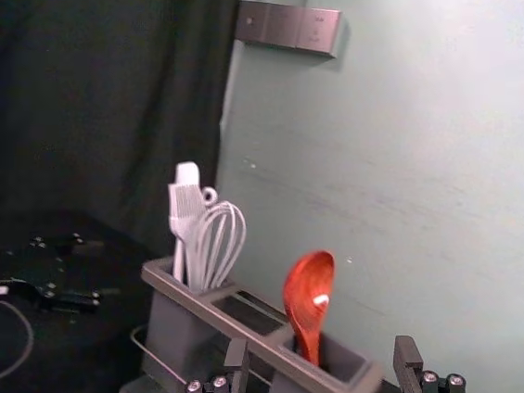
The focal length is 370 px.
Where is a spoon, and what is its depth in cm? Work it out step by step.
Location: (308, 301)
Opposite edges: (298, 345), (313, 252)
Span in pixels = √((313 − 298)² + (345 − 252)²) = 94 px
Physical span ≈ 8.1 cm
Distance from the camera = focal length × physical span ÷ span in pixels = 370 × 8.1 ÷ 94 = 31.9 cm
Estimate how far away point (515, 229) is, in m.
0.701
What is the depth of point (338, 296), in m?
0.894
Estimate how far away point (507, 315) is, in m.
0.726
